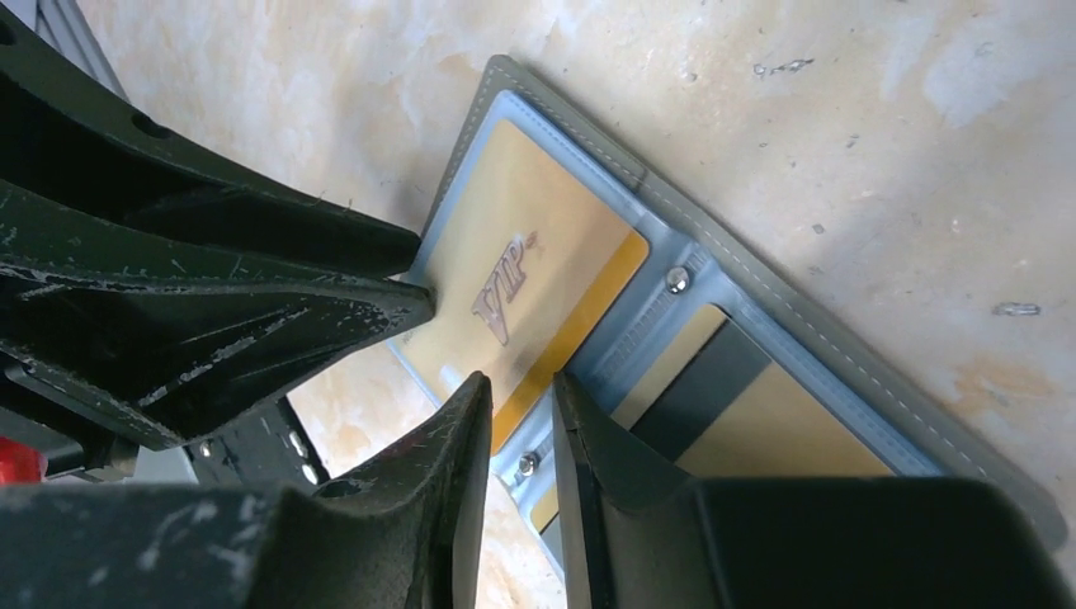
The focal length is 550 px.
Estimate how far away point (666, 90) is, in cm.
12.8
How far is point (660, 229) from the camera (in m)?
0.13
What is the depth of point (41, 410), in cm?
13.1
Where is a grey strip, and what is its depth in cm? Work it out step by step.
Pixel: (730, 360)
Edges: (679, 374), (721, 412)
Size in the image = sqrt((721 - 679)^2 + (412 - 374)^2) = 57 px
Physical size: about 1.2 cm
Distance = focal length * physical size / size in the image = 550 * 1.2 / 57 = 11.6 cm
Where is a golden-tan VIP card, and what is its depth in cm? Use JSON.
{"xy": [539, 254], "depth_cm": 14.7}
